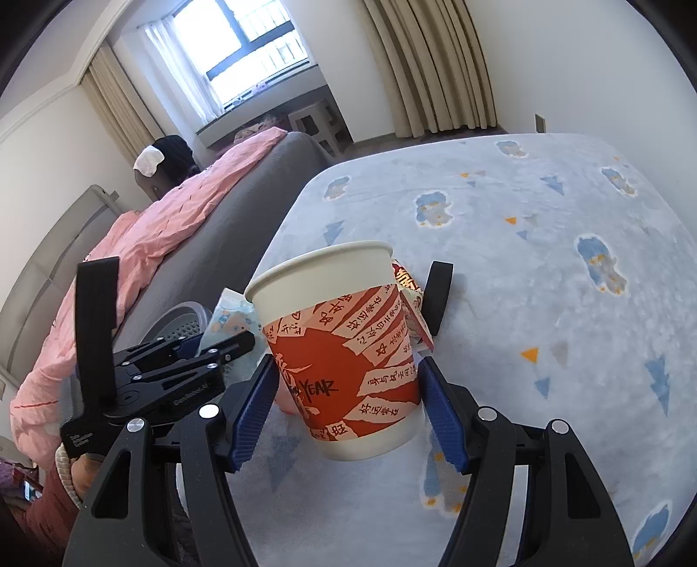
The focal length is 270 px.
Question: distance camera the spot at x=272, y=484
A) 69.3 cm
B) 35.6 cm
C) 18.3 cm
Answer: C)

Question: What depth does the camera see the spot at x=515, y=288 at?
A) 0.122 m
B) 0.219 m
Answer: B)

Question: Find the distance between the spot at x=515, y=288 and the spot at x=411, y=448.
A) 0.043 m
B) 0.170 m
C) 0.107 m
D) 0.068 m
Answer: B)

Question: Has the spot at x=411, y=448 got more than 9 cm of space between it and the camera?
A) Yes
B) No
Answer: A)

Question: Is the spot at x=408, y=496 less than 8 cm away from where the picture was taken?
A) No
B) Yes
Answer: A)

